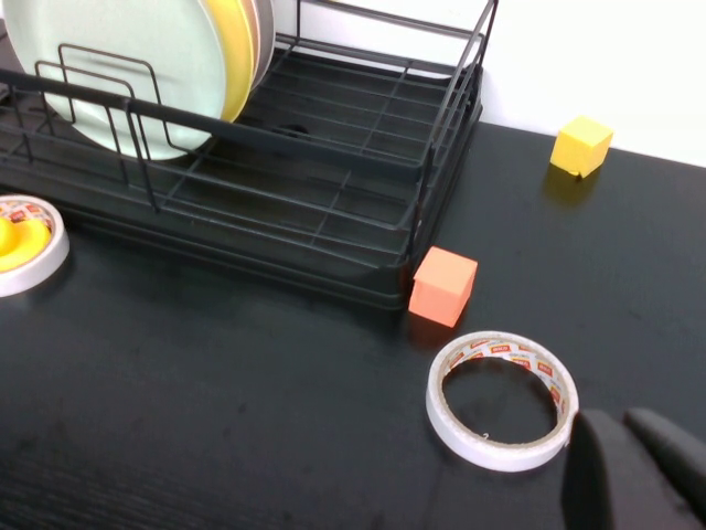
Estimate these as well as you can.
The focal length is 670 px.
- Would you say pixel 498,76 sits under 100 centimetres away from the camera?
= yes
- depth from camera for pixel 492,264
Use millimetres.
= 552
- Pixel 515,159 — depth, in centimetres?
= 65.1
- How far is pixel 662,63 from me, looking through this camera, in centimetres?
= 62.5
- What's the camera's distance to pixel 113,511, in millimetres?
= 395
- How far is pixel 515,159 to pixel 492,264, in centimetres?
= 15.0
